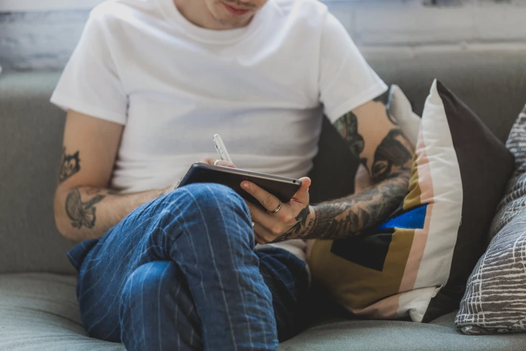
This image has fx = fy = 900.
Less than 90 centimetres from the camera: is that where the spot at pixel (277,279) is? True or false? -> false
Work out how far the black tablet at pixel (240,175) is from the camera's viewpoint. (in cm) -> 150 centimetres
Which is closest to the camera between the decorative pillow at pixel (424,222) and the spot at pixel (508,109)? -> the decorative pillow at pixel (424,222)
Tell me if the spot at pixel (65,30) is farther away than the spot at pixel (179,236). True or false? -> true
